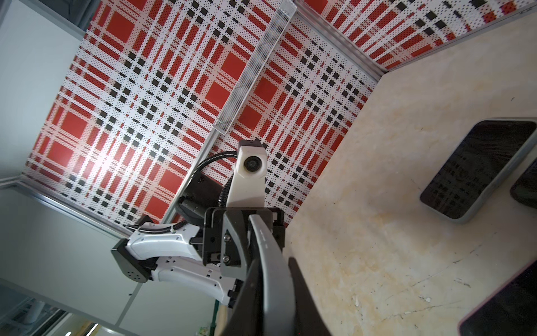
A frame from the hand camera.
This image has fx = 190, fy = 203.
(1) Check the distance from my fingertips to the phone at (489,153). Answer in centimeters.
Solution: 34.6 centimeters
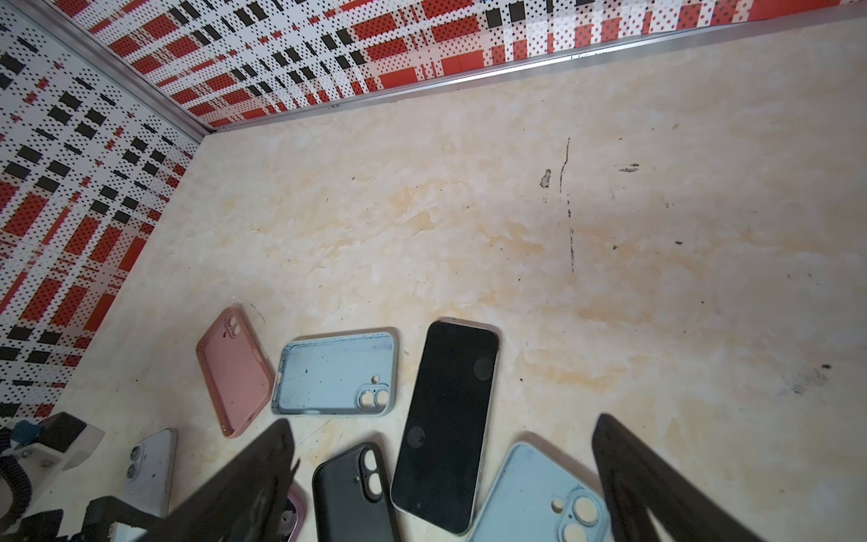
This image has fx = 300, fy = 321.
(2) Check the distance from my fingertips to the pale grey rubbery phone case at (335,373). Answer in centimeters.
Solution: 25.9 centimeters
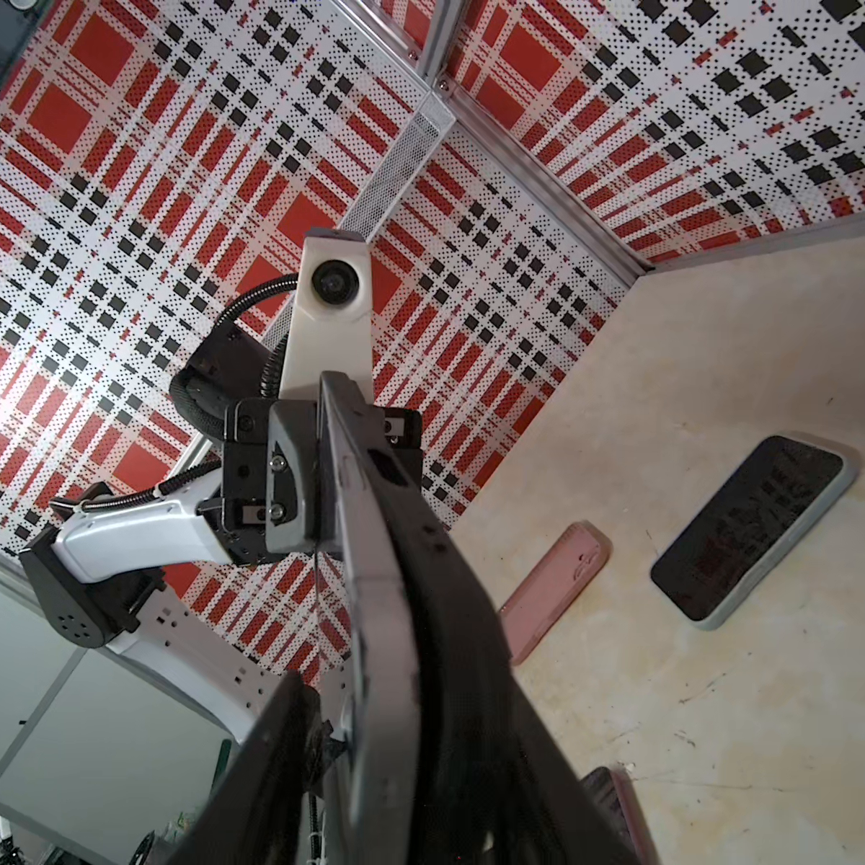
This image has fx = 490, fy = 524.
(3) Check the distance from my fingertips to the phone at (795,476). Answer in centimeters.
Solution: 38.8 centimeters
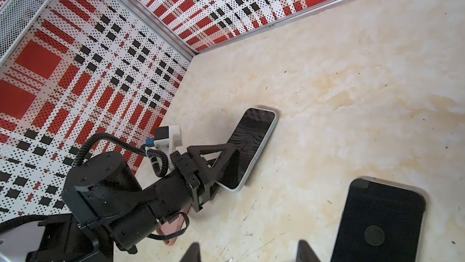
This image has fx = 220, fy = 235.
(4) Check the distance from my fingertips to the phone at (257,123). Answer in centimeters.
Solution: 31.6 centimeters
